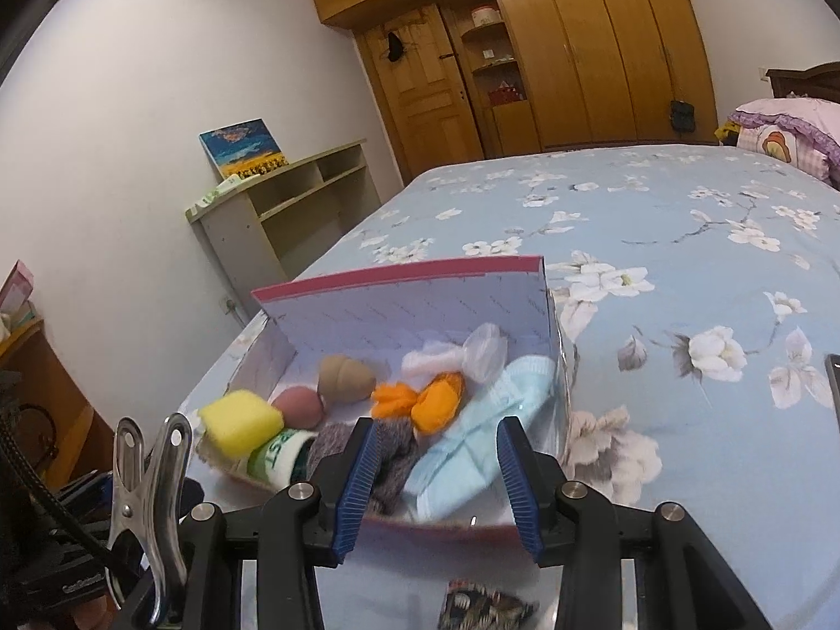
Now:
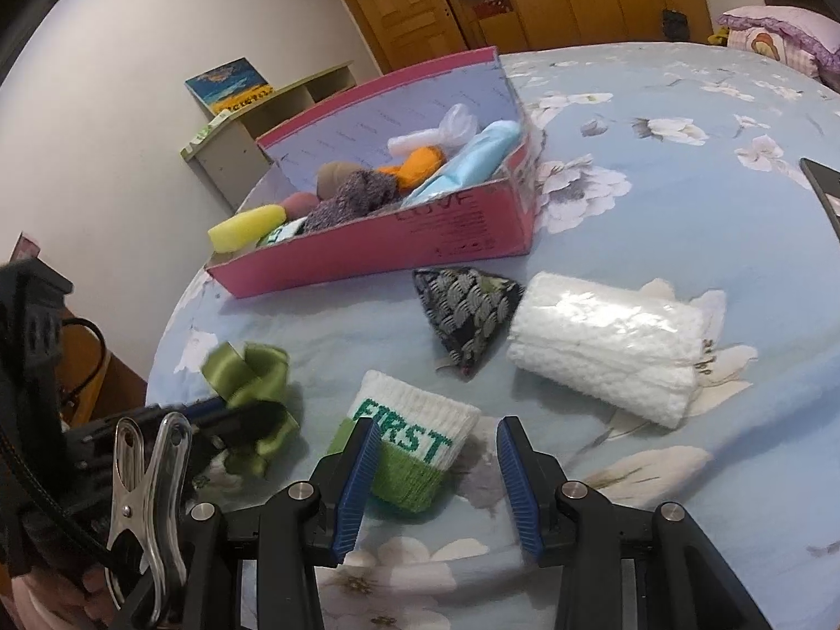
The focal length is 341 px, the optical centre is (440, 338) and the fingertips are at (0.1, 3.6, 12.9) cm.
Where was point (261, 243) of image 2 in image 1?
[256, 456]
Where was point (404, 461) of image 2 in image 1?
out of view
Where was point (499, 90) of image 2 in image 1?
[536, 302]
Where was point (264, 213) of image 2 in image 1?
[260, 420]
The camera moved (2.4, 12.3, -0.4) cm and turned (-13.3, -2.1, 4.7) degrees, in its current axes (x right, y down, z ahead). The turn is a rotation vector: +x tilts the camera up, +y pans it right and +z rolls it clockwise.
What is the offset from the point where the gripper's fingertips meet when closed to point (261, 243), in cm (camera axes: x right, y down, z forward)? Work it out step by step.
Match in image 1: (256, 456)
Lens distortion: too large to triangulate
Depth ≈ 24.4 cm
Right of the camera ≈ -14.7 cm
Down from the camera ≈ -7.8 cm
From the fingertips = (right, down, depth) - fingertips = (-14.7, -7.8, 24.4) - (0.1, 3.6, 12.9) = (-14.8, -11.4, 11.5) cm
Between the fingers? no
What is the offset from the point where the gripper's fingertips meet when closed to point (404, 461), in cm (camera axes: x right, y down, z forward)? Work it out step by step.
Match in image 1: out of view, so can't triangulate
Depth ≈ 11.8 cm
Right of the camera ≈ -1.3 cm
Down from the camera ≈ 4.5 cm
From the fingertips = (right, down, depth) - fingertips = (-1.3, 4.5, 11.8) - (0.1, 3.6, 12.9) = (-1.4, 0.9, -1.1) cm
Between the fingers? yes
